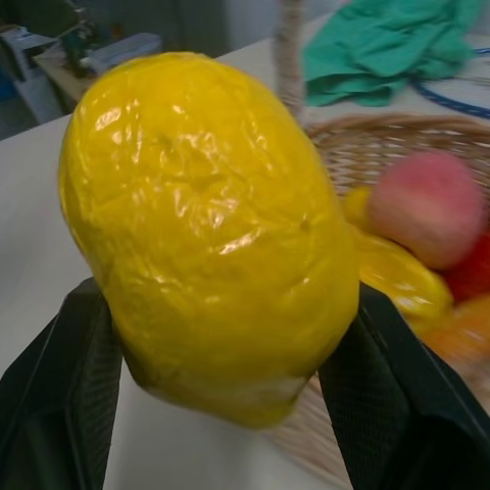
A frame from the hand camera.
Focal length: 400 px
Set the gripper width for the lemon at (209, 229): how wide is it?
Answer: 0.043 m.
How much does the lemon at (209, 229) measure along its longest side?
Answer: 0.075 m.
